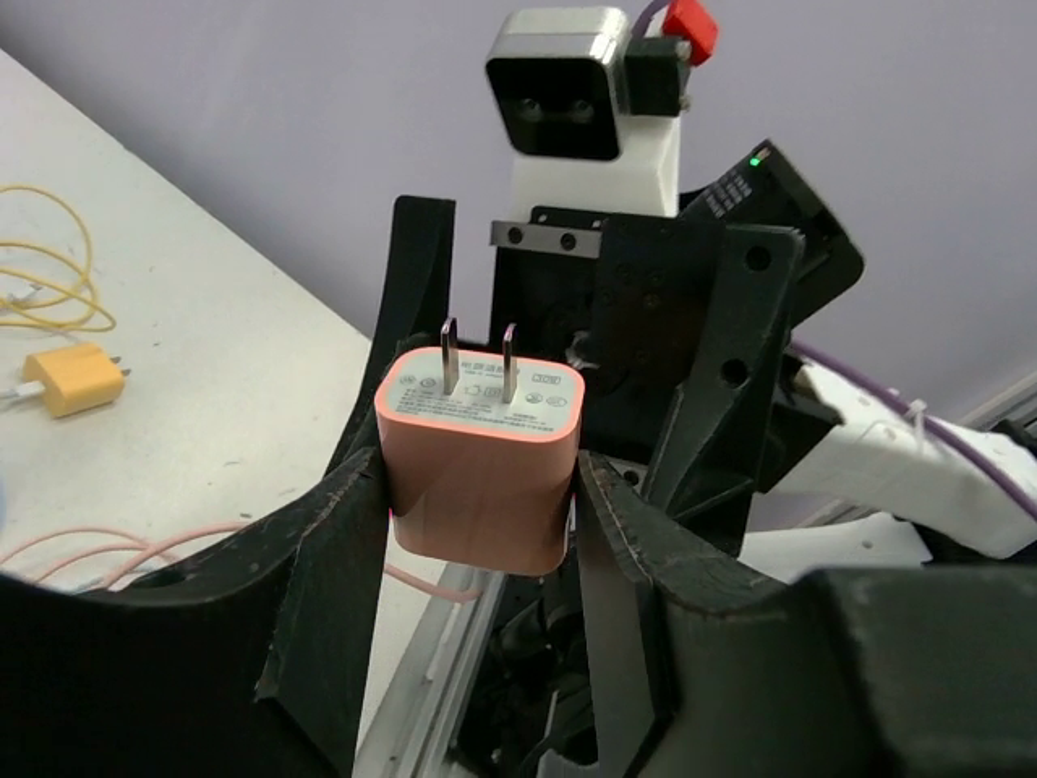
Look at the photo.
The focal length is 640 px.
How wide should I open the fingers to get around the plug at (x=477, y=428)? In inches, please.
1.6 in.
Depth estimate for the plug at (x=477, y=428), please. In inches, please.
4.9 in.
